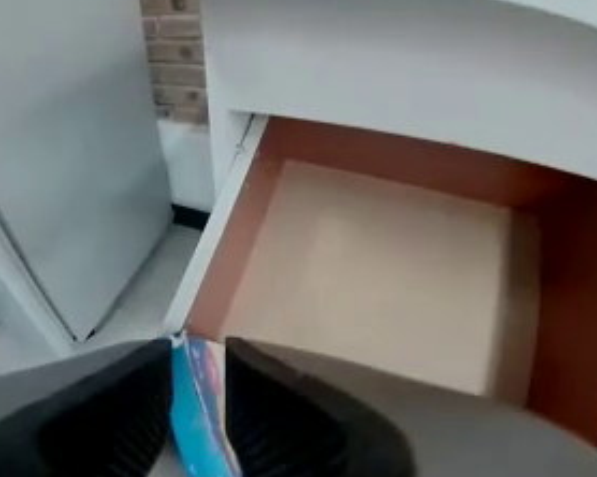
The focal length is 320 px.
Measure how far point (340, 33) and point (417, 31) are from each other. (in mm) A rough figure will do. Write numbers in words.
thirty-seven millimetres
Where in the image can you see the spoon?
can't see any spoon
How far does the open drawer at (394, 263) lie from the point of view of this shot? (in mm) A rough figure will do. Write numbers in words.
three hundred seven millimetres
